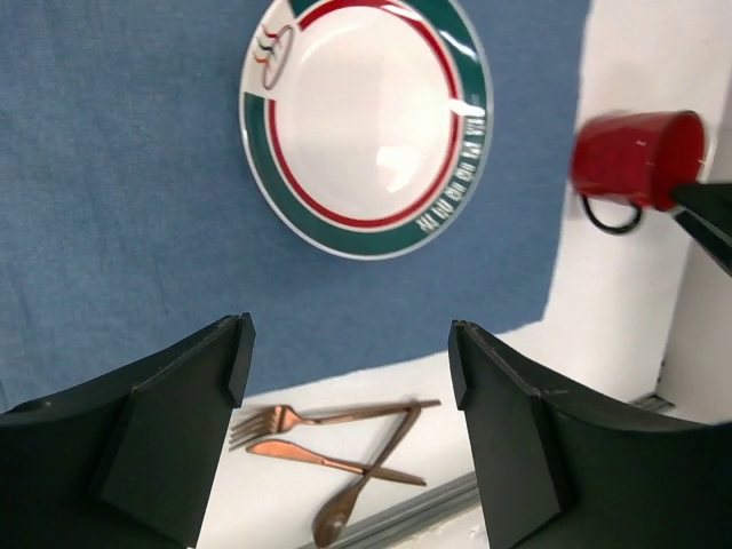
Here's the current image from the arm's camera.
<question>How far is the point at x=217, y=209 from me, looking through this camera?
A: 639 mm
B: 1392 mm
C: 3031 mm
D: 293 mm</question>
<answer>D</answer>
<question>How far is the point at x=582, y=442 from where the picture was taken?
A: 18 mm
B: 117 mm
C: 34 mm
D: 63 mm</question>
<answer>D</answer>
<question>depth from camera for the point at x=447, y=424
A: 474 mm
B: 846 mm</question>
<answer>A</answer>
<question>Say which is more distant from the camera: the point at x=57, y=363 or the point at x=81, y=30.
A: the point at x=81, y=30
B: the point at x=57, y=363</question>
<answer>B</answer>
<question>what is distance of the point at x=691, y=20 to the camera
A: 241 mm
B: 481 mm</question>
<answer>B</answer>
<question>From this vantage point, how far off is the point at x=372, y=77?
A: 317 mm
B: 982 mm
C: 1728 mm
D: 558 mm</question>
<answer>A</answer>
